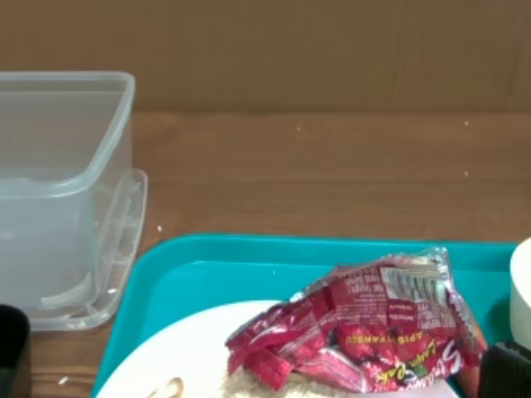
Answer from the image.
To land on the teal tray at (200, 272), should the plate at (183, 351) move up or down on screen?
Up
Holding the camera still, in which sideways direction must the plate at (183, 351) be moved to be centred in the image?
Right
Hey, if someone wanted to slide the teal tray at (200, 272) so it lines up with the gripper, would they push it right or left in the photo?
Right
